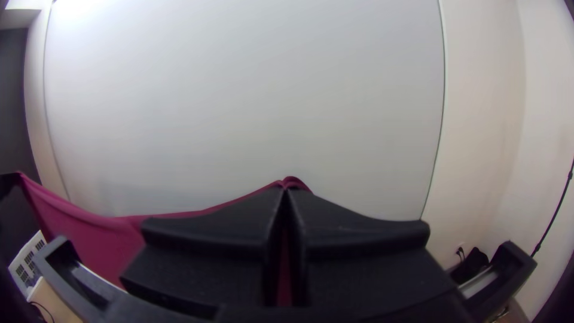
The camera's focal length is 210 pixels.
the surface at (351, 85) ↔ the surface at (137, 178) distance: 31.2 inches
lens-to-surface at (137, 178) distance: 23.6 inches
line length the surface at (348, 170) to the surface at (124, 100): 30.7 inches
